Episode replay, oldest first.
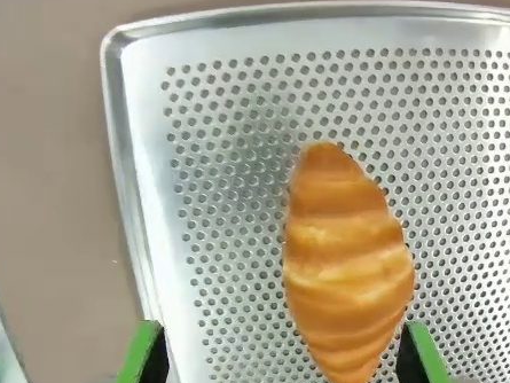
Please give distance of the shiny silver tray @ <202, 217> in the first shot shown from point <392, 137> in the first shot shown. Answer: 11.2 centimetres
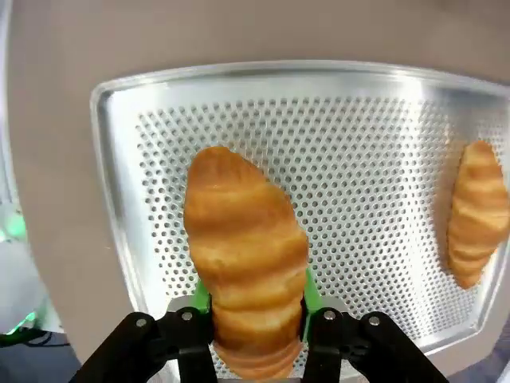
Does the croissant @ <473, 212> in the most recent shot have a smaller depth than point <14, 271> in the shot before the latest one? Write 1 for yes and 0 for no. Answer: 1
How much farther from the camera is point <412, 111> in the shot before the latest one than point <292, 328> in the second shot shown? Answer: 10.2 centimetres
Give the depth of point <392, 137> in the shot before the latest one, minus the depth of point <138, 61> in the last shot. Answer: 3.1 centimetres
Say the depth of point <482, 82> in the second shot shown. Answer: 19.1 centimetres
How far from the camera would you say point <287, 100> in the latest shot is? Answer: 19.8 centimetres
